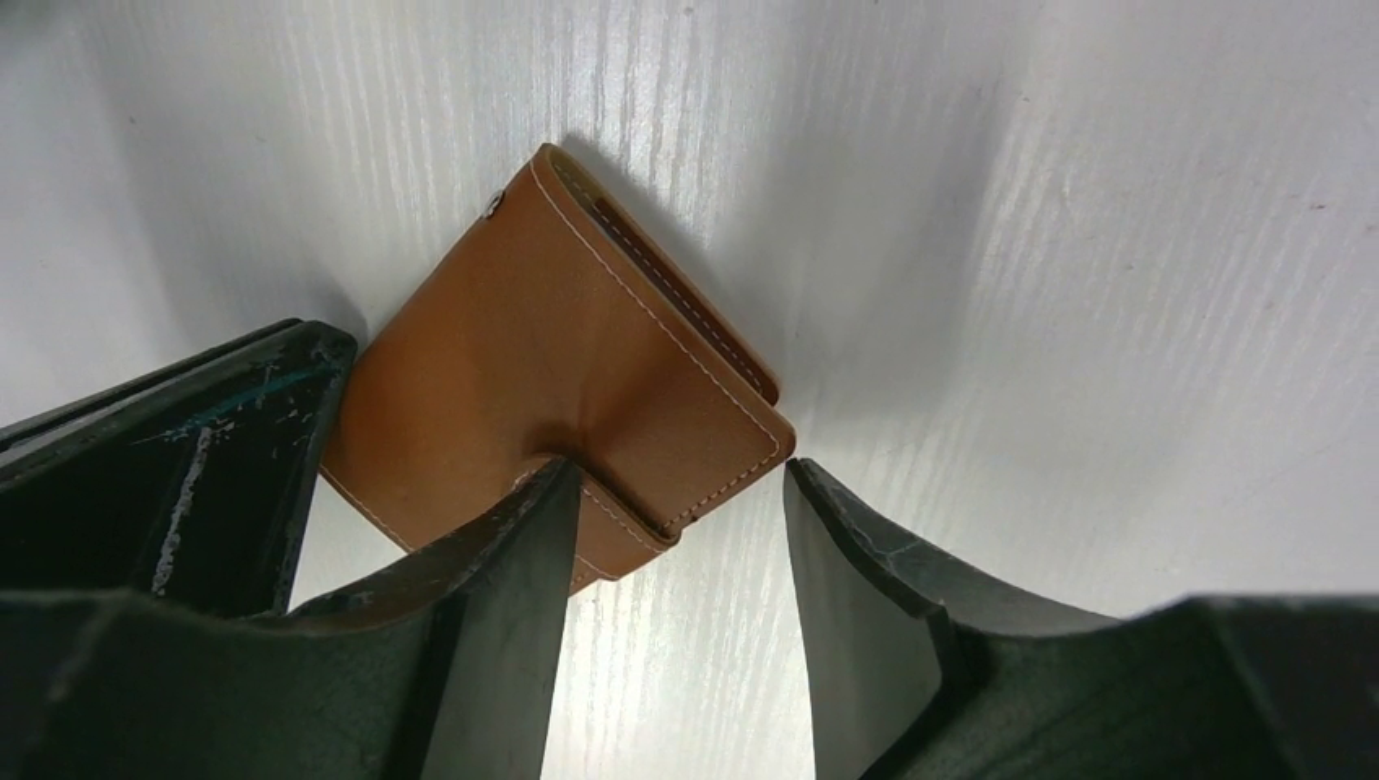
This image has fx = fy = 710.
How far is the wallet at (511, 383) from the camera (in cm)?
15.8
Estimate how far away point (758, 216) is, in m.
0.141
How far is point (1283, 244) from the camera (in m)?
0.122
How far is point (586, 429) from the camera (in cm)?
15.4
